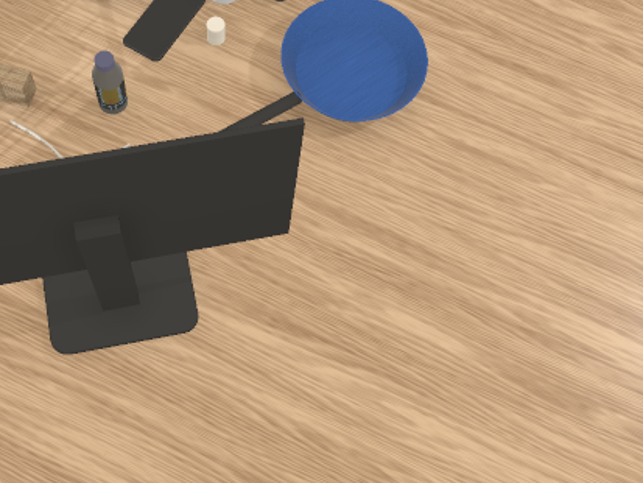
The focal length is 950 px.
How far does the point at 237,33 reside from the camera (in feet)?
5.253

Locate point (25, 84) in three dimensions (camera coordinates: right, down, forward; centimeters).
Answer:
(-46.9, -24.8, 147.2)

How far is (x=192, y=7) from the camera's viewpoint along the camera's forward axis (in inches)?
63.16

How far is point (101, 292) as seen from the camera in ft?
4.304

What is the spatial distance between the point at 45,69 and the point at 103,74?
0.173 meters

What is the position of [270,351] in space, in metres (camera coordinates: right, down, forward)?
(-0.076, 0.161, 1.394)

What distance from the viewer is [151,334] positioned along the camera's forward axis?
137.7 cm

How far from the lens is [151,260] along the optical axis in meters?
1.420

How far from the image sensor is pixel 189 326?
1387 millimetres

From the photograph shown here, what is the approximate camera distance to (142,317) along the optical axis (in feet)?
4.545

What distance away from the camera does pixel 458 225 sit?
59.06 inches
